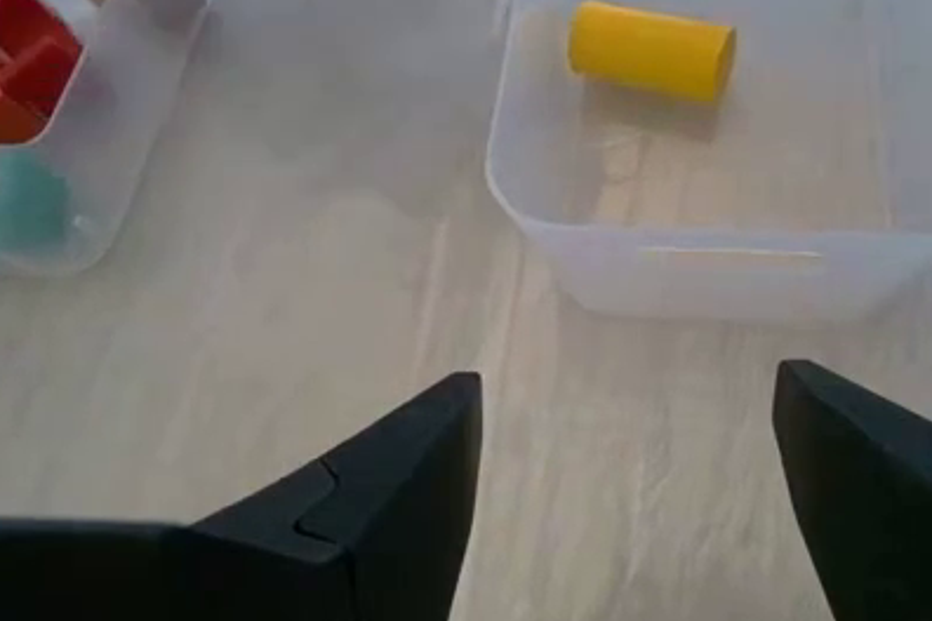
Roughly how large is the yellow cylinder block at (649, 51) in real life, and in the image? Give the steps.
Real span ~ 6.3 cm
Opposite edges: (568, 35), (727, 67)
Span in the image = sqrt((727 - 568)**2 + (67 - 35)**2) = 162 px
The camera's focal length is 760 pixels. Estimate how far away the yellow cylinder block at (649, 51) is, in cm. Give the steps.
Distance from the camera = focal length * real span / span in the image = 760 * 6.3 / 162 = 29.6 cm
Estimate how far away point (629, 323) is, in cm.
27.7
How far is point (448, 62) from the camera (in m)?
0.343
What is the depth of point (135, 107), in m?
0.339
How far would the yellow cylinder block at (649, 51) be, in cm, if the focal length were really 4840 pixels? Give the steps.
Distance from the camera = focal length * real span / span in the image = 4840 * 6.3 / 162 = 188.2 cm
